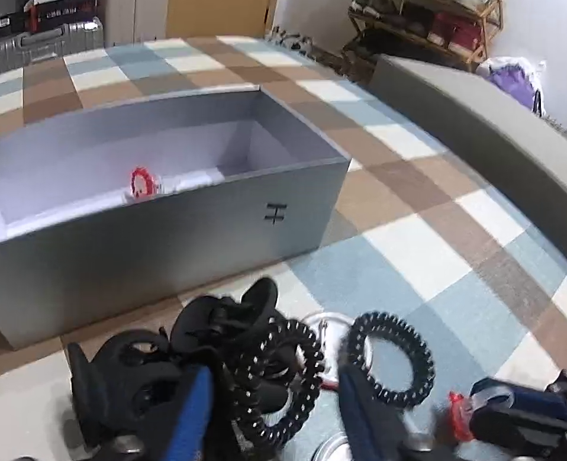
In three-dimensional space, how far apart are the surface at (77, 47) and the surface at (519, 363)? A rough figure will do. 1.48 meters.
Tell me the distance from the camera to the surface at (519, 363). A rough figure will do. 0.19 meters.
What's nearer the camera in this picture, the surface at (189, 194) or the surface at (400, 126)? The surface at (189, 194).
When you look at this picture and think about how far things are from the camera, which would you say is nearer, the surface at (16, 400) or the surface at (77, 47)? The surface at (16, 400).
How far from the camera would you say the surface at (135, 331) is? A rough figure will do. 0.13 meters.
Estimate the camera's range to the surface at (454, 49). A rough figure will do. 1.19 meters.
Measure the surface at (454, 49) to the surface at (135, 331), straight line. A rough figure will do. 1.49 meters.
